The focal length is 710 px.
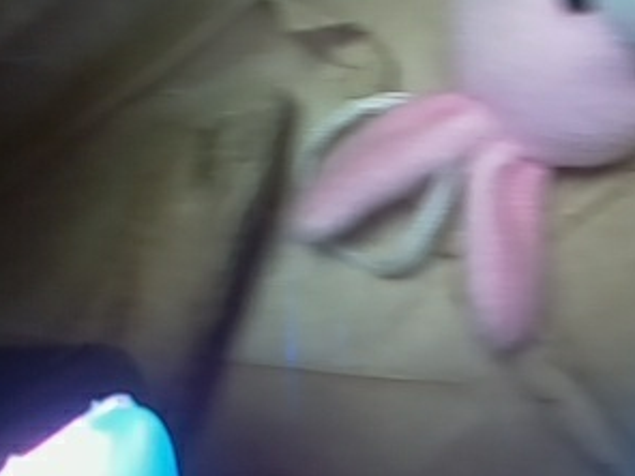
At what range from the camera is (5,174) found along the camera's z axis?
12.4 cm

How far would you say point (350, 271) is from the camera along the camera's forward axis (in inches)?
4.54

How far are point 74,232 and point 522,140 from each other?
7.3 centimetres

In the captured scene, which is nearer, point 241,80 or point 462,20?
point 462,20

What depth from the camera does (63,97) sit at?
12.3 centimetres

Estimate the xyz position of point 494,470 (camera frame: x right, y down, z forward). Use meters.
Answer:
(0.027, 0.036, 0.111)

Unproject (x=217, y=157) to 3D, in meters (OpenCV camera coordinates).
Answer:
(-0.016, -0.013, 0.114)

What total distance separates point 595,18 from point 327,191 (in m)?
0.045

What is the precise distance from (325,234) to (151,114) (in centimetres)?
3.7

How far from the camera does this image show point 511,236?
102 mm

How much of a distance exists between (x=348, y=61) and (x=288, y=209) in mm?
26

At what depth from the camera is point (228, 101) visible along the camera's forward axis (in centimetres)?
11.7

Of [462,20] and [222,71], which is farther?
[222,71]

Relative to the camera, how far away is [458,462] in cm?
11.1

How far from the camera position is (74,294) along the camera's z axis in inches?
4.72

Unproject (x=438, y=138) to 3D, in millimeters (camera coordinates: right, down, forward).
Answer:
(18, -14, 103)

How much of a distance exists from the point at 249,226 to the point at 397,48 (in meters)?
0.039

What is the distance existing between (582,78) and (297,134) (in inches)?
1.83

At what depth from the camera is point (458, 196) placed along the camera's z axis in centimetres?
10.7

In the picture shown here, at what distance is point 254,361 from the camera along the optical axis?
0.384 ft
